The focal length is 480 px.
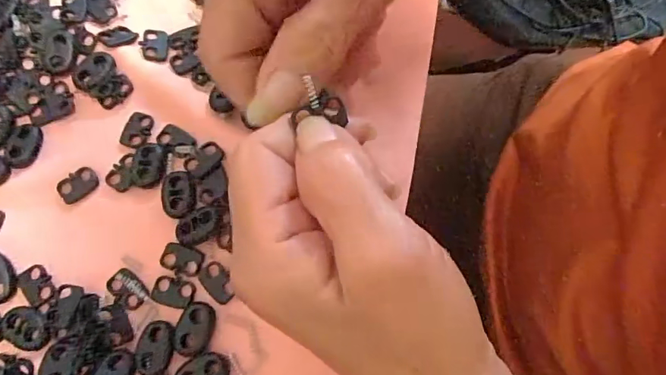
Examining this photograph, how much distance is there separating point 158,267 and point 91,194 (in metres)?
0.048

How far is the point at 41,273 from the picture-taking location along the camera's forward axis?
0.210m

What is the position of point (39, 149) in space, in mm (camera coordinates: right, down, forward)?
(-139, -18, 226)

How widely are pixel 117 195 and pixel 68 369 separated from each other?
2.94 inches

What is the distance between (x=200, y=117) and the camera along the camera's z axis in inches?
9.01

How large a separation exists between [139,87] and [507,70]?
46.9cm

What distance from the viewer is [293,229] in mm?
138

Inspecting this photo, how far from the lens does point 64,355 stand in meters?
0.194

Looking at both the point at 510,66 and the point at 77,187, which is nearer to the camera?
the point at 77,187

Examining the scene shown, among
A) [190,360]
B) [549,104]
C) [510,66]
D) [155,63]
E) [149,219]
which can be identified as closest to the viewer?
[190,360]

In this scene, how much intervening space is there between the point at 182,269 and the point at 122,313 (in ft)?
0.098

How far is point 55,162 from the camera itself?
0.224 metres

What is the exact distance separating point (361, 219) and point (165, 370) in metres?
0.118

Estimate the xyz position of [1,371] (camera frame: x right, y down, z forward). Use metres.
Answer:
(-0.134, 0.074, 0.193)

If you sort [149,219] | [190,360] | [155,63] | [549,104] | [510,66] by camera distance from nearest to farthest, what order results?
1. [190,360]
2. [149,219]
3. [155,63]
4. [549,104]
5. [510,66]

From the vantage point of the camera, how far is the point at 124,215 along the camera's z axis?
0.710ft

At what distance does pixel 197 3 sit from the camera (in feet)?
0.822

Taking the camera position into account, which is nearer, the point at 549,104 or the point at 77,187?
the point at 77,187

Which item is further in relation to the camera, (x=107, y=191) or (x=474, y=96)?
(x=474, y=96)

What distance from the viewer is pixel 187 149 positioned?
22.4 centimetres

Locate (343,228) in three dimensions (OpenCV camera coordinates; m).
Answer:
(0.003, 0.011, 0.127)

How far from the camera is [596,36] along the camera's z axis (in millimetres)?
551
